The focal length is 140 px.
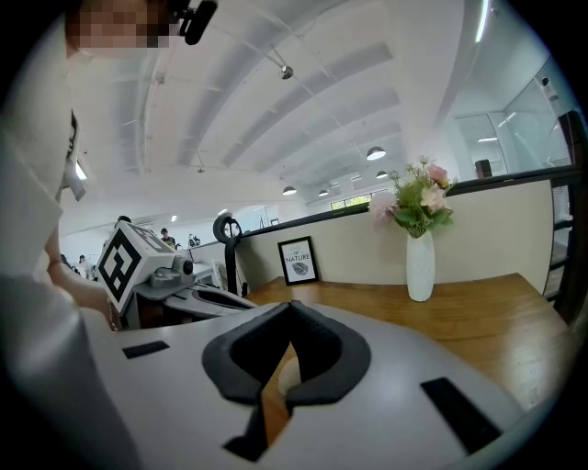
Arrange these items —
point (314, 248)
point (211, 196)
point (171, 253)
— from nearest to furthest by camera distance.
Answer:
point (171, 253) → point (314, 248) → point (211, 196)

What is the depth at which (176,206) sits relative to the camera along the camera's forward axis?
11.839ft

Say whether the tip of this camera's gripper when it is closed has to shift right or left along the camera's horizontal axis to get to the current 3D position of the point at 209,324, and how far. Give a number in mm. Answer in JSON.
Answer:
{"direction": "left", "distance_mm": 37}

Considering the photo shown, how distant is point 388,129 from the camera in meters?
3.095

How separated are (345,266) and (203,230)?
5003 mm

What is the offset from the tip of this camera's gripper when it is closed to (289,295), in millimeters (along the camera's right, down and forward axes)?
(-1, 199, 415)

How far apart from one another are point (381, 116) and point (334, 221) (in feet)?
14.185

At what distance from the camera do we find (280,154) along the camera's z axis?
14.316 ft

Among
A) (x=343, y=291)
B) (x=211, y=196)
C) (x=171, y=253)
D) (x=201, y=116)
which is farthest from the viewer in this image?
(x=211, y=196)

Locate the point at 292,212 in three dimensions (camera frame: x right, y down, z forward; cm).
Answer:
(3.0, -82.9, 582.4)

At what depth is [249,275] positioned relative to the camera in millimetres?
976

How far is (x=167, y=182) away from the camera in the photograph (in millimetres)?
3195

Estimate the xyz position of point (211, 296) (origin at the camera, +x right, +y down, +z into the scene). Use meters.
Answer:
(-0.102, 0.082, 0.153)

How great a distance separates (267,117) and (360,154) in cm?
342.5

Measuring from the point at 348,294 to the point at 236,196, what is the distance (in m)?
5.023

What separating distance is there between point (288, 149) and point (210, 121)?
2490 millimetres

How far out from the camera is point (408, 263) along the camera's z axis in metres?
0.292

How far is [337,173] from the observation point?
5.079 meters

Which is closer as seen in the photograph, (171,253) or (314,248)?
(171,253)

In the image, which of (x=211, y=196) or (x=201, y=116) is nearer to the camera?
(x=201, y=116)

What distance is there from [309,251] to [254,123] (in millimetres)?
3781

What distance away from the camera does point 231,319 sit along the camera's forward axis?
69mm

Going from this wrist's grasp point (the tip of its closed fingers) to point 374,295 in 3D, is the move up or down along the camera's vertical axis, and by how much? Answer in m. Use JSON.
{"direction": "down", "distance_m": 0.144}

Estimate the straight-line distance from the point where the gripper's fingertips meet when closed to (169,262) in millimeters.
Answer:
136

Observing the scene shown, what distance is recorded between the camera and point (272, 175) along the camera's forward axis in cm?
549.0

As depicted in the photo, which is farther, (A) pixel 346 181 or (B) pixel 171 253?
(A) pixel 346 181

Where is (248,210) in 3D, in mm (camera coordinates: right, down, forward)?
(-1790, -882, 5538)
